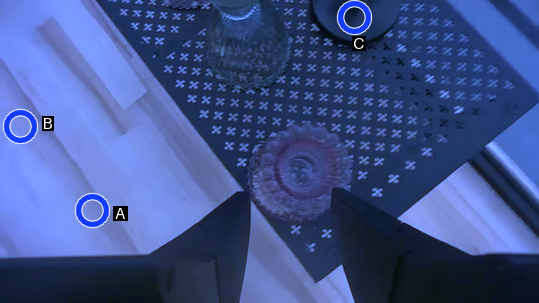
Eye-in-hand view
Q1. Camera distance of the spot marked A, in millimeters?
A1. 350mm

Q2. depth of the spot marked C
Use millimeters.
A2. 206mm

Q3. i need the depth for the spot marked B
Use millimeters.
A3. 366mm

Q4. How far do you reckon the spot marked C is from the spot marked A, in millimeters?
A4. 370mm

